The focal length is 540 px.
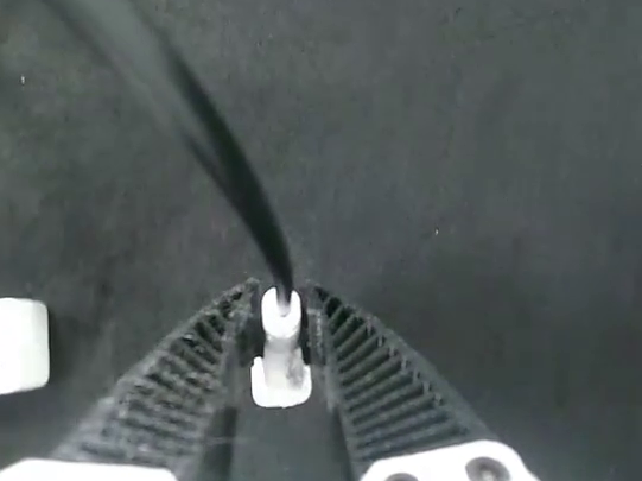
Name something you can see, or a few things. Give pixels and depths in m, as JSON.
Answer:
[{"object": "black table", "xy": [513, 127], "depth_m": 0.207}]

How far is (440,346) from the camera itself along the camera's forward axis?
19.1 cm

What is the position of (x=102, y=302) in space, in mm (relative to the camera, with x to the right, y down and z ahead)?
(-77, 22, 191)

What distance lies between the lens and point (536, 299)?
0.195m

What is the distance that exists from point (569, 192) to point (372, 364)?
0.137 meters

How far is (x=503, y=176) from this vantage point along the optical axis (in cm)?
20.3

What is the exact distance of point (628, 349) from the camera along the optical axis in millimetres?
192

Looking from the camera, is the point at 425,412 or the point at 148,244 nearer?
the point at 425,412

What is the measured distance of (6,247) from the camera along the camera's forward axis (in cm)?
19.4

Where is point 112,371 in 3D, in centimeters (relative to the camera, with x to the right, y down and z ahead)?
(-7.2, 4.5, 18.7)

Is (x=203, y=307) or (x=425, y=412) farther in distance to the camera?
(x=203, y=307)

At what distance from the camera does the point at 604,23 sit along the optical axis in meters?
0.216

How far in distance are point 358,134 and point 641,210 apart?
0.356ft

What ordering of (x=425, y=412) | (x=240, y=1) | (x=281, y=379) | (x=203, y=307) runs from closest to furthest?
1. (x=425, y=412)
2. (x=281, y=379)
3. (x=203, y=307)
4. (x=240, y=1)

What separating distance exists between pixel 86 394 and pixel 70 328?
23 mm

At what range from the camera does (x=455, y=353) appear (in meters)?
0.190

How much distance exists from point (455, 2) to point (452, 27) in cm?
1.1

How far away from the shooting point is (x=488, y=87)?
0.210m
